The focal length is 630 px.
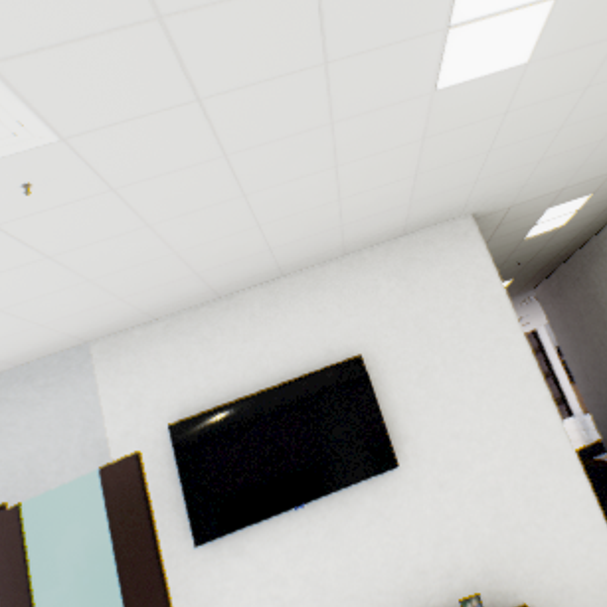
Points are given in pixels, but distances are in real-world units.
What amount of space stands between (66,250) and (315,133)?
140cm

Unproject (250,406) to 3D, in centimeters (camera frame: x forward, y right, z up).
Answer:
(481, -34, -68)

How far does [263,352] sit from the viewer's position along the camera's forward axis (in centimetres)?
495

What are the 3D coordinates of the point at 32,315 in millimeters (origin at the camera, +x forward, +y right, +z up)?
(4114, -1593, -18)

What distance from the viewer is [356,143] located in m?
3.10

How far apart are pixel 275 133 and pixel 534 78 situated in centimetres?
137

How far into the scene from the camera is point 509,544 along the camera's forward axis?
4541mm

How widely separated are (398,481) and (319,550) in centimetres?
68

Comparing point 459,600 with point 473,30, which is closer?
point 473,30

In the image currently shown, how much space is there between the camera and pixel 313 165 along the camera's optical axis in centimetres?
320

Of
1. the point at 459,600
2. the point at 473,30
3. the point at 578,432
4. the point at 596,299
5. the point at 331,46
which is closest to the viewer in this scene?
the point at 331,46

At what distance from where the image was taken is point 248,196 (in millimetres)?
3346

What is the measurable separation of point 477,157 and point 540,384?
188cm

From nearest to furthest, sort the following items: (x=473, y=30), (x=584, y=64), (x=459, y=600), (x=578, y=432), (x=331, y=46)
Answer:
(x=331, y=46), (x=473, y=30), (x=584, y=64), (x=459, y=600), (x=578, y=432)

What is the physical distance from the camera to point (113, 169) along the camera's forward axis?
267 centimetres

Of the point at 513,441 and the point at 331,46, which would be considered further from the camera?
the point at 513,441

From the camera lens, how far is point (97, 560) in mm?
4798

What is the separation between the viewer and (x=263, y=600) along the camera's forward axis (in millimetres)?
4647

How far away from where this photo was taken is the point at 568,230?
701 centimetres

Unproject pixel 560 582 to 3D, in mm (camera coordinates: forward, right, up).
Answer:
(4467, 1750, -1813)

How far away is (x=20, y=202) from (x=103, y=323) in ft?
6.86

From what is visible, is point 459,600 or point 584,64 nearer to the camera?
point 584,64

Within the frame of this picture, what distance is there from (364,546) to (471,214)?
99.6 inches
